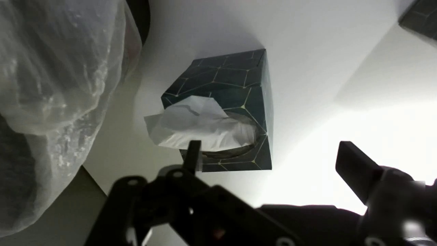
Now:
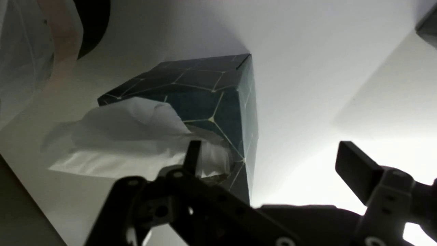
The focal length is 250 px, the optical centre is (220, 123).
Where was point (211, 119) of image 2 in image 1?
[243, 106]
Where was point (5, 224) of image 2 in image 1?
[75, 194]
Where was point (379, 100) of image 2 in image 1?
[371, 79]
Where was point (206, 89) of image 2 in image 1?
[238, 86]
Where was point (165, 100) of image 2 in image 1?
[210, 95]
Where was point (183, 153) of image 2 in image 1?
[226, 131]
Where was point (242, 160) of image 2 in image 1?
[265, 133]
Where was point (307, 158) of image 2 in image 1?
[314, 128]
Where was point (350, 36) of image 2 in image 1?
[345, 30]
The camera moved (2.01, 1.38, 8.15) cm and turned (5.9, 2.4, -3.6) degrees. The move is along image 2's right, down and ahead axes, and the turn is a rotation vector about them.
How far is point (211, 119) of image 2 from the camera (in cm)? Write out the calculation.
In image 1: (243, 106)
Lens distortion: small
Corrected for the turn = (243, 106) rotated by (-5.9, -2.4, 3.6) degrees = (233, 133)
Disparity in x = 233 - 211 = 22 px
Pixels from centre = 233 - 220 = 13 px
Depth = (focal length * move right - pixels from centre * move ahead) / disparity = (250 * 2.01 - 13 * 8.15) / 22 = (502.5 - 105.95) / 22 = 396.55 / 22 = 18.0 cm
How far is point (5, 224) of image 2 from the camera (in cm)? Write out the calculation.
In image 1: (75, 194)
Lens distortion: small
Corrected for the turn = (75, 194) rotated by (-5.9, -2.4, 3.6) degrees = (50, 215)
Disparity in x = 50 - 5 = 45 px
Pixels from centre = 50 - 220 = -170 px
Depth = (focal length * move right - pixels from centre * move ahead) / disparity = (250 * 2.01 - (-170) * 8.15) / 45 = (502.5 - (-1385.5)) / 45 = 1888 / 45 = 42.0 cm
